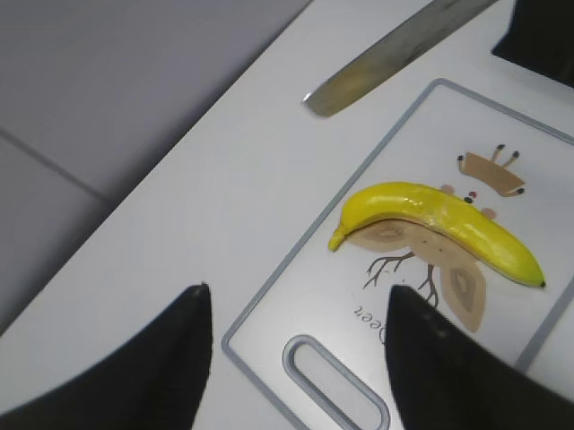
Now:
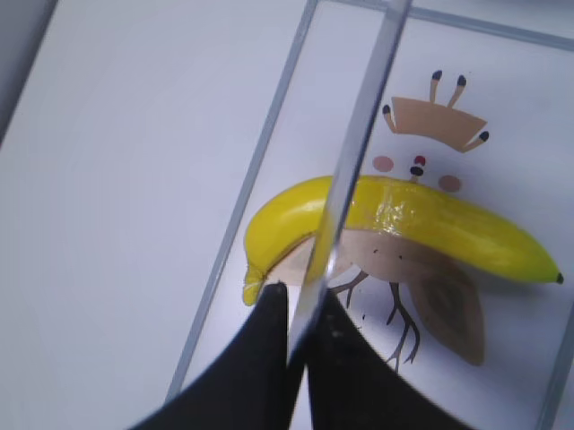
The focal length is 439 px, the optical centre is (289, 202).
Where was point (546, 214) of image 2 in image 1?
[548, 250]
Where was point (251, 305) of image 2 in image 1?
[332, 251]
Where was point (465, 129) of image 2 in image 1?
[508, 183]
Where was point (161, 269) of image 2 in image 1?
[280, 215]
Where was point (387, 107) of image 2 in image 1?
[461, 156]
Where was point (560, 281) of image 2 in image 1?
[543, 287]
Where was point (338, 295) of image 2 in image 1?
[390, 262]
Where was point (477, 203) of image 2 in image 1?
[503, 231]
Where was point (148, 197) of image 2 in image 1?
[286, 170]
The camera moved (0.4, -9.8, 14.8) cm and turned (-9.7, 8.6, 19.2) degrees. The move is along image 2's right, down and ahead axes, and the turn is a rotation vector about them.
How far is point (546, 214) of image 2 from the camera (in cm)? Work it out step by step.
Match in image 1: (548, 250)
Lens distortion: small
Corrected for the turn = (548, 250) rotated by (9.7, -8.6, -19.2) degrees = (458, 104)
Parallax in y = 104 - 214 = -110 px
Pixels from centre = 104 - 202 = -98 px
Depth = (focal length × move down - pixels from centre × move ahead) / parallax = (439 × (-9.8) - (-98) × 14.8) / (-110) = (-4302.2 - (-1450.4)) / (-110) = -2851.8 / (-110) = 25.9 cm
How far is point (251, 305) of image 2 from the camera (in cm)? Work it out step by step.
Match in image 1: (332, 251)
Lens distortion: small
Corrected for the turn = (332, 251) rotated by (9.7, -8.6, -19.2) degrees = (268, 172)
Parallax in y = 172 - 305 = -133 px
Pixels from centre = 172 - 202 = -30 px
Depth = (focal length × move down - pixels from centre × move ahead) / parallax = (439 × (-9.8) - (-30) × 14.8) / (-133) = (-4302.2 - (-444)) / (-133) = -3858.2 / (-133) = 29.0 cm
